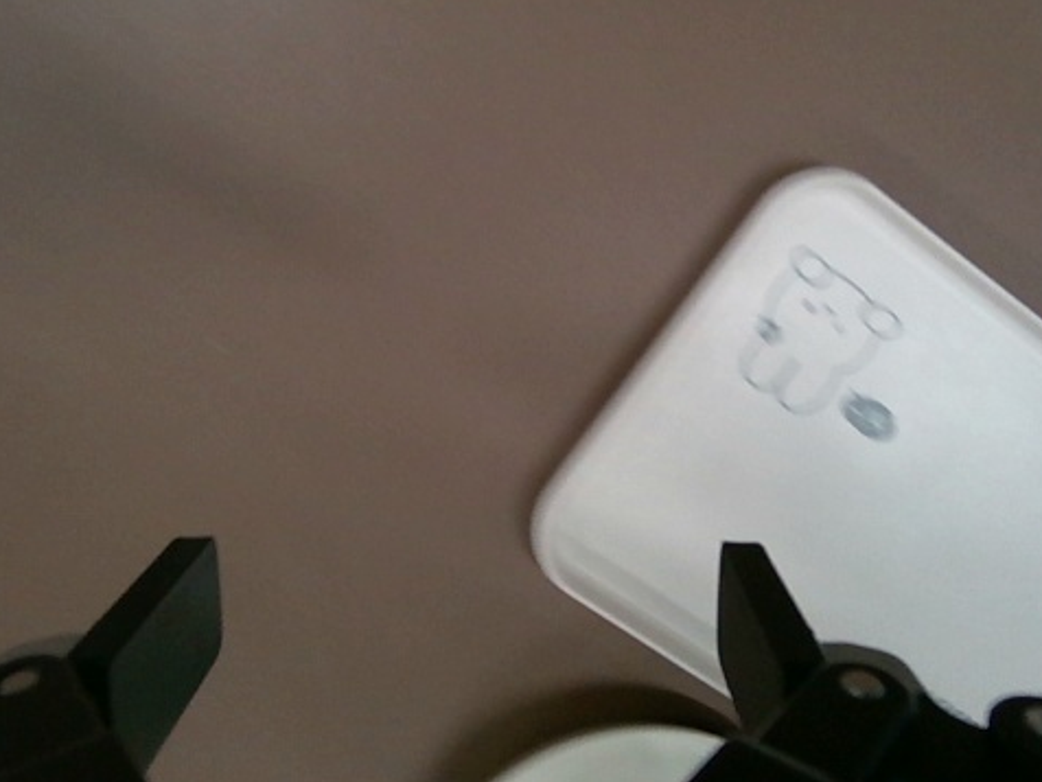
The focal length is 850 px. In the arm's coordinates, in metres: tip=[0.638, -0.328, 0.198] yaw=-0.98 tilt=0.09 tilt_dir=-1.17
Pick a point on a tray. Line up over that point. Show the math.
Tray: at (975, 480)
Going straight down, the gripper lands at: (457, 365)
Offset right in the picture ≈ 0.235 m
Offset up in the picture ≈ -0.063 m
Picture right, in the arm's axes = (cos(yaw), sin(yaw)) = (cos(-0.98), sin(-0.98)) = (0.557, -0.830)
Picture up, in the arm's axes = (-sin(yaw), cos(yaw)) = (0.830, 0.557)
Move = offset right * picture right + offset up * picture up = 0.235 * (0.557, -0.830) + (-0.063) * (0.830, 0.557) = (0.079, -0.230) m
New position = tip + move = (0.638, -0.328) + (0.079, -0.230) = (0.717, -0.558) m
Length of the move = sqrt(0.079^2 + (-0.230)^2) = 0.243 m
Lined up before the move (within 0.02 m)? 0.243 >= 0.02, so no
